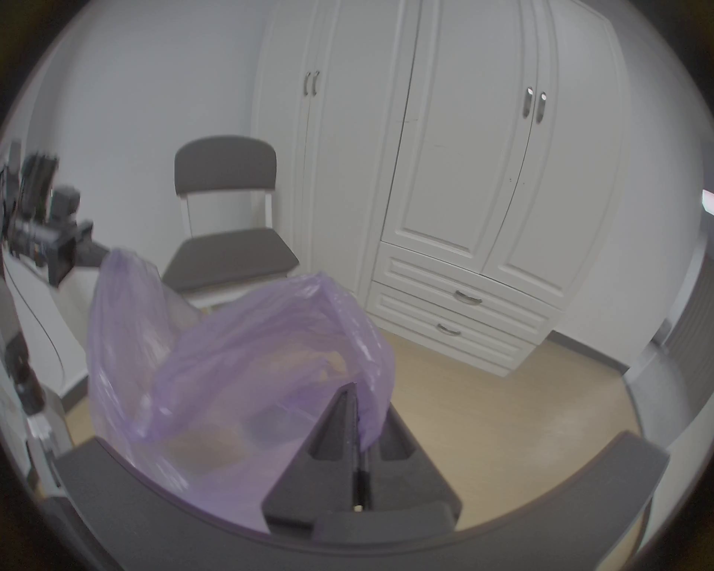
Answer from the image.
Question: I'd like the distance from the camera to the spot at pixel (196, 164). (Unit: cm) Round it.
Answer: 48 cm

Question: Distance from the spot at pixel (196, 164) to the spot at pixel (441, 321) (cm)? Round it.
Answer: 113 cm

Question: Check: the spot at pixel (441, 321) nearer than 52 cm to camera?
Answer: no

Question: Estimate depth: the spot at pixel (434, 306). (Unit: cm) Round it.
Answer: 77 cm

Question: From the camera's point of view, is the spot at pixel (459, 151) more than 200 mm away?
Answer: yes

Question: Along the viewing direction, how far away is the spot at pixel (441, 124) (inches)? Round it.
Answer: 18 in

